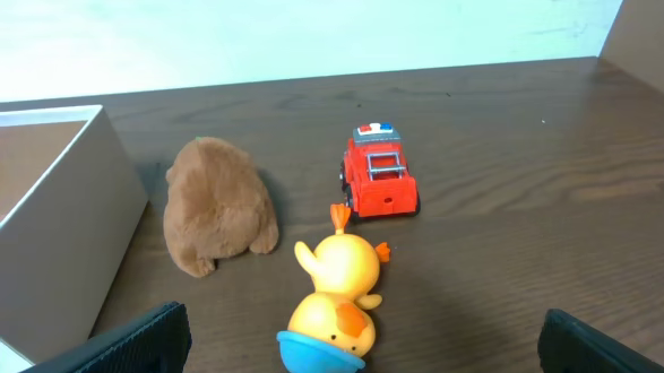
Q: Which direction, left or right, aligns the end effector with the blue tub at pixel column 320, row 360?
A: Left.
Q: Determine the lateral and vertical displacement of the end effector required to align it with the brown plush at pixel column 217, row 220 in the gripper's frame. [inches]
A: Left by 4.2 inches / down by 2.2 inches.
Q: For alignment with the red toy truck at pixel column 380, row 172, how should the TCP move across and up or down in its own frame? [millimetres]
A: Right by 17 millimetres / down by 33 millimetres.
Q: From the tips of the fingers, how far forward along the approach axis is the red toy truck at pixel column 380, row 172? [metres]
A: Roughly 0.217 metres.
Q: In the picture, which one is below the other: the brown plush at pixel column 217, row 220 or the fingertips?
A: The fingertips.
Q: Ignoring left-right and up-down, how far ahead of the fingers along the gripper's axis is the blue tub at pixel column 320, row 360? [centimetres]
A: Roughly 7.6 centimetres.
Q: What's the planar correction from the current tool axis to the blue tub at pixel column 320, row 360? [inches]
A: Left by 0.8 inches / down by 3.6 inches.
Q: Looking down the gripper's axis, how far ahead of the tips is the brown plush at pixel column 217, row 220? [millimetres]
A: Roughly 173 millimetres.
